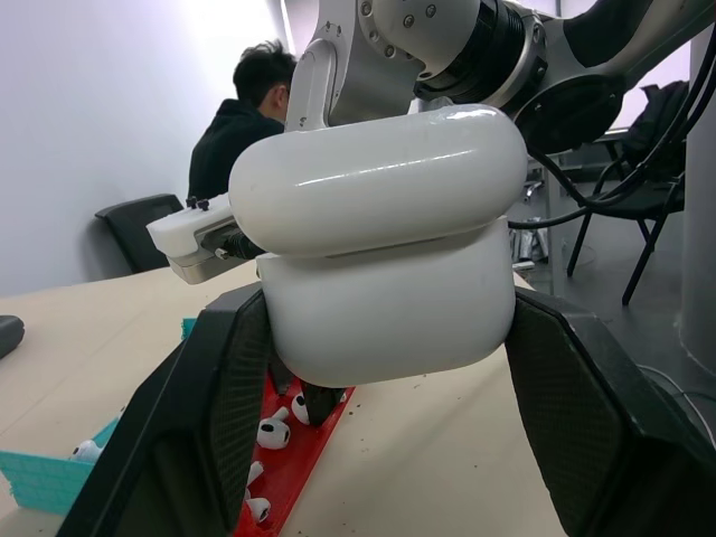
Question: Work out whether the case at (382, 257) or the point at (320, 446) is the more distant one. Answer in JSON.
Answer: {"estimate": "point at (320, 446)"}

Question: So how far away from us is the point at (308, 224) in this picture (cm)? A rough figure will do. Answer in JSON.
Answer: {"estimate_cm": 8}

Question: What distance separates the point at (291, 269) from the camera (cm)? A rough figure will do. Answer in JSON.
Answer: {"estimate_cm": 9}

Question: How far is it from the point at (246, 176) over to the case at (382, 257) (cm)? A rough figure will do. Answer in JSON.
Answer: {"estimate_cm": 3}

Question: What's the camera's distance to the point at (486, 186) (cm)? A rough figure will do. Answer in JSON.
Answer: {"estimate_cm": 8}

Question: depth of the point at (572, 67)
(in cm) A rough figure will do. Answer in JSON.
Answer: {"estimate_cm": 25}

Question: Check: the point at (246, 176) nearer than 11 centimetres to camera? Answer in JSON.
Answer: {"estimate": true}

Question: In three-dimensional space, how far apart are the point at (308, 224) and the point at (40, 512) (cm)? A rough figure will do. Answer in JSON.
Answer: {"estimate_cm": 28}

